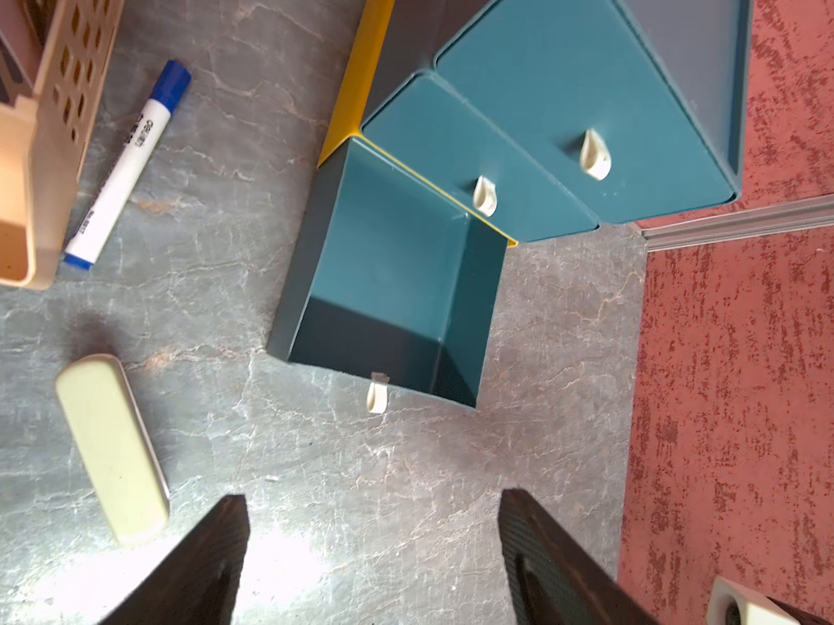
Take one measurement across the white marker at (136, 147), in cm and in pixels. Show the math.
Physical size ≈ 14.4 cm
Endpoints: (74, 265), (181, 64)
Size in pixels = sqrt((181 - 74)^2 + (265 - 64)^2) = 228 px
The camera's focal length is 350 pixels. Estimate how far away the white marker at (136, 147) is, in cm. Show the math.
Distance from the camera = focal length * physical size / size in pixels = 350 * 14.4 / 228 = 22.1 cm
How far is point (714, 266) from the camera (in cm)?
61.9
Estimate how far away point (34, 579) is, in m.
0.207
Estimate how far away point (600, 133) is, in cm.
18.8
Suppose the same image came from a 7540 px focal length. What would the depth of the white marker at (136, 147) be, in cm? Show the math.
Distance from the camera = focal length * physical size / size in pixels = 7540 * 14.4 / 228 = 476.2 cm
